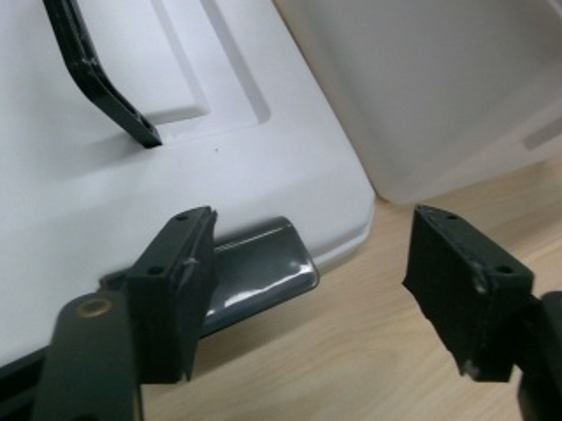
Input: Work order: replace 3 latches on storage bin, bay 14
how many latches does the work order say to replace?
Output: 3 latches
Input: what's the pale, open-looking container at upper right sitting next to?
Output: It's next to the white plastic piece with rounded corners.
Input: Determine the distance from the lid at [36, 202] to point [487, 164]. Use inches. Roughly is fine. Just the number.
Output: 8
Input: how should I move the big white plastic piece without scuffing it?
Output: Lift it gently, don't drag it.
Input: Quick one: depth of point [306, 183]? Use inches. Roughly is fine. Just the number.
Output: 7
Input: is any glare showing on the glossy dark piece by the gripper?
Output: Yes, there's a bright reflection on it.
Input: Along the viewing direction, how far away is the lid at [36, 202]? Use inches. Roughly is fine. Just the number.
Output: 5
